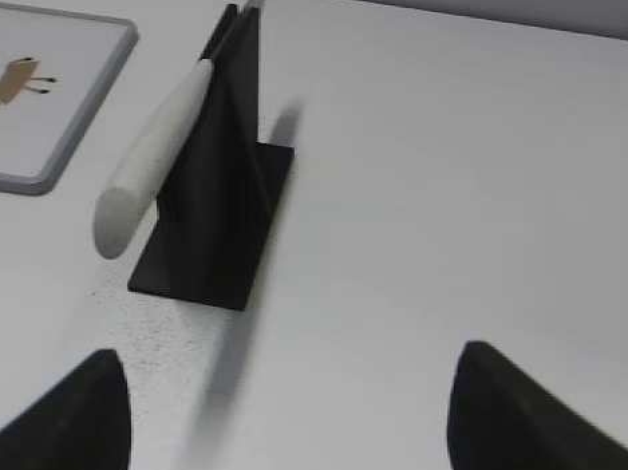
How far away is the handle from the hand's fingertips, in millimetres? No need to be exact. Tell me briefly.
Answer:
Distance from the claw tips to the handle is estimated at 187mm.
